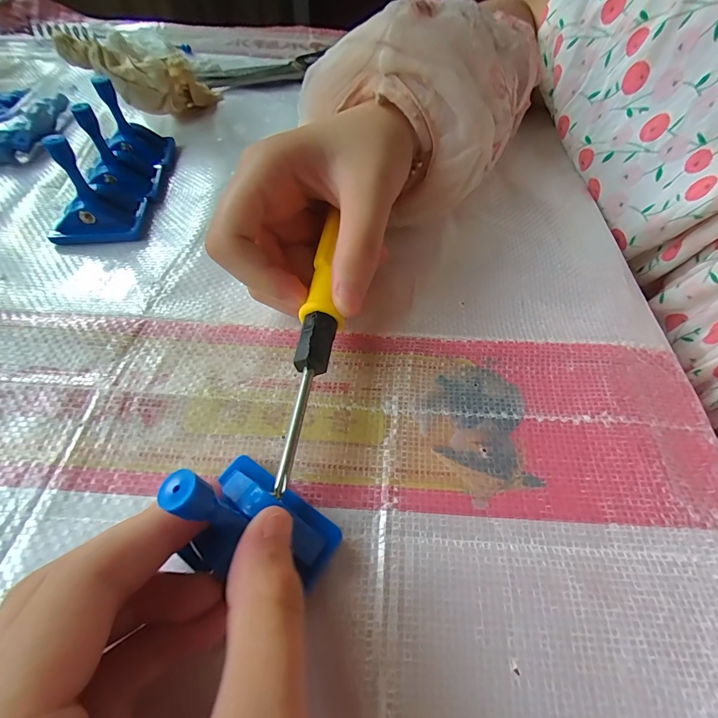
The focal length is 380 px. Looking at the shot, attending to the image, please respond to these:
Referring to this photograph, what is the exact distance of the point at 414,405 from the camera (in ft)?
0.487

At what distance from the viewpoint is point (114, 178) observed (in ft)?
0.695

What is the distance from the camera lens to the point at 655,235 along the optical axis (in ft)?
0.708

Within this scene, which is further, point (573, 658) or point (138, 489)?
point (138, 489)

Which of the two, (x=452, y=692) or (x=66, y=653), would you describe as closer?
(x=66, y=653)

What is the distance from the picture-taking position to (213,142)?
260 mm

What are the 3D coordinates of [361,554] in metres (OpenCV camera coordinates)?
(0.001, 0.062, 0.119)

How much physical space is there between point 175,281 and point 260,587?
0.147 metres

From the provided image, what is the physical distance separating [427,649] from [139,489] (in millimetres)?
103

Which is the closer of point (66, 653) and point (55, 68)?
point (66, 653)

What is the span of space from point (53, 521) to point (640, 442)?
20.4 cm

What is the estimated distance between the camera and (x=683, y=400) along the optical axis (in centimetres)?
15.3

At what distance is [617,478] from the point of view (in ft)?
0.437

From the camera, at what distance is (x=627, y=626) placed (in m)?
0.108

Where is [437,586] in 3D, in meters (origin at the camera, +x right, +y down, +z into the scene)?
(0.024, 0.068, 0.113)

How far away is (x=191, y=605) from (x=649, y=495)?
14.7 centimetres

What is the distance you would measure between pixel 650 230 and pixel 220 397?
24.6 cm

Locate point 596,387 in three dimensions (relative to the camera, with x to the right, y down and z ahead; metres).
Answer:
(0.096, 0.011, 0.153)

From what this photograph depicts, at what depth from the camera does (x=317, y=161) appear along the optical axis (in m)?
0.151

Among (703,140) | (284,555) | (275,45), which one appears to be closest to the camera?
(284,555)

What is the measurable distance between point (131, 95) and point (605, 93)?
12.09 inches

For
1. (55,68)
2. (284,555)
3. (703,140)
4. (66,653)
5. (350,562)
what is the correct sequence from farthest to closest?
(55,68) → (703,140) → (350,562) → (284,555) → (66,653)

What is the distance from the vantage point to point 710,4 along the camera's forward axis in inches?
7.34
